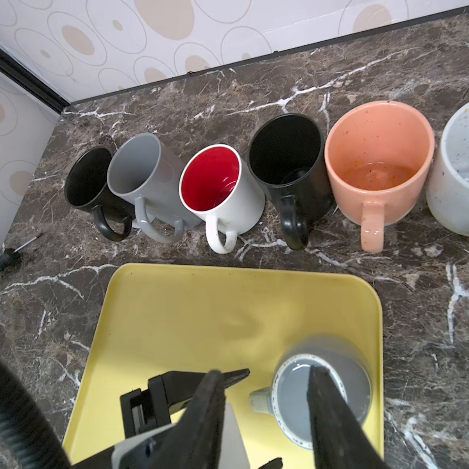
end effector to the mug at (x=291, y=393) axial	5.4 cm
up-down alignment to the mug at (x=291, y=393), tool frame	8.8 cm down
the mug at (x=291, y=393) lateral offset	1.9 cm to the right
